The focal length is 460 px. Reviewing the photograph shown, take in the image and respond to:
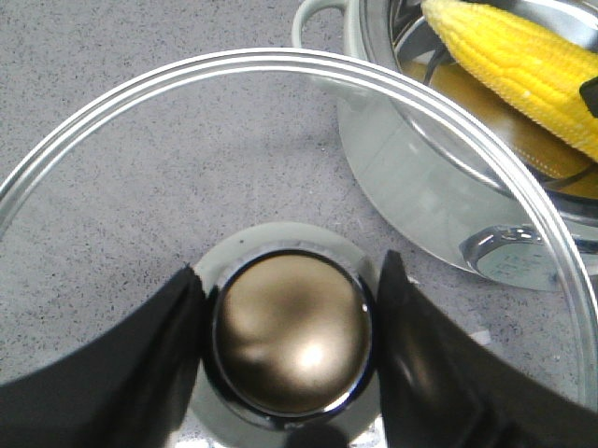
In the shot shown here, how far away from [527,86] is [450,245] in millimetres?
110

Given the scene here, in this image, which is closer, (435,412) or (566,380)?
(435,412)

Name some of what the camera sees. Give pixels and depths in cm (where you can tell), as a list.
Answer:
- glass lid [140, 186]
- pot [411, 196]: 26.1 cm

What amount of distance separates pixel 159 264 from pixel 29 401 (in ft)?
0.93

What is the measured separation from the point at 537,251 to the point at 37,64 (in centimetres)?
41.3

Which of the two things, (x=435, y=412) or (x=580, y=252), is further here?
(x=580, y=252)

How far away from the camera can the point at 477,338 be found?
31.1cm

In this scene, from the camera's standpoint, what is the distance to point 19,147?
1.226ft

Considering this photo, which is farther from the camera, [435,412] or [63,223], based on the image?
[63,223]

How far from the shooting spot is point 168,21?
41.5cm

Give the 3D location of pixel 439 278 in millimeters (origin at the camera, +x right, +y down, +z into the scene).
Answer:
(99, 53, 326)

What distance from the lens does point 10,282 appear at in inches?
13.19

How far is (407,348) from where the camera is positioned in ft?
0.31

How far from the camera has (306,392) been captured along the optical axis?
0.332 feet

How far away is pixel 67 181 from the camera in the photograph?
0.36m

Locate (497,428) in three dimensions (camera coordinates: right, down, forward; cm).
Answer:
(2.7, 3.1, 6.4)

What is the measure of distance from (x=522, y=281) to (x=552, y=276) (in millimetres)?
18

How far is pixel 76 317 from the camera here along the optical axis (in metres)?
0.32
